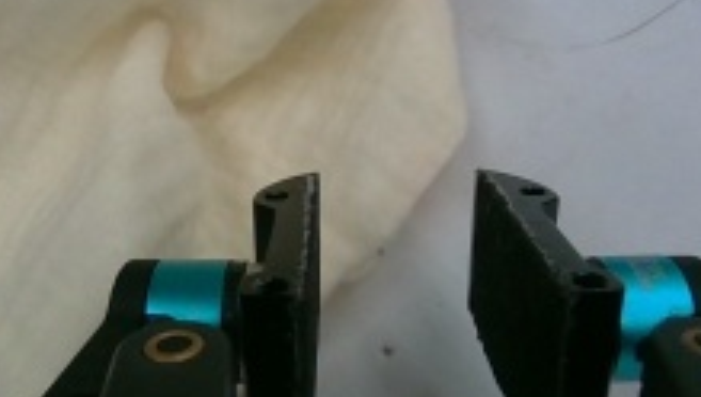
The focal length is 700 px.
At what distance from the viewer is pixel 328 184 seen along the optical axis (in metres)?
0.13

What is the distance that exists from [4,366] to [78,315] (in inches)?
0.57

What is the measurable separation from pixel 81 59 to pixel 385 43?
0.06 metres

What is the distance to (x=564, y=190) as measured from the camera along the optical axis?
0.14 m

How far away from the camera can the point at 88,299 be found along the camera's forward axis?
108mm

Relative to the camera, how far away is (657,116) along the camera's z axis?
0.14 m

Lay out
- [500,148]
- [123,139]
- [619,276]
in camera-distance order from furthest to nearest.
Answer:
[500,148], [123,139], [619,276]

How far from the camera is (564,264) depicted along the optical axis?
0.07 meters

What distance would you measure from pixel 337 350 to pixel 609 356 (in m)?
0.06

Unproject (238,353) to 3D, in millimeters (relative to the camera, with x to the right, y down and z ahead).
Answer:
(-12, 17, 76)

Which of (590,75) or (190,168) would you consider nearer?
(190,168)

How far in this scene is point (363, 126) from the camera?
5.16 inches

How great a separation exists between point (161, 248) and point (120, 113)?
28mm

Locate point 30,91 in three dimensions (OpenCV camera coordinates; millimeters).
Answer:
(-64, -22, 137)

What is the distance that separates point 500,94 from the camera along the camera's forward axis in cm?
15.0

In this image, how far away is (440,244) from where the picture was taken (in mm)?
133

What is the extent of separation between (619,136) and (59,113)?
0.369 ft

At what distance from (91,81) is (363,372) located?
3.14 inches

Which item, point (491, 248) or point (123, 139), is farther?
point (123, 139)

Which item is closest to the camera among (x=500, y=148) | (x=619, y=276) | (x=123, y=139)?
(x=619, y=276)

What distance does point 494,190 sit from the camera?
0.09m

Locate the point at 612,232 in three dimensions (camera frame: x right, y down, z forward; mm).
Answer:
(48, 6, 129)
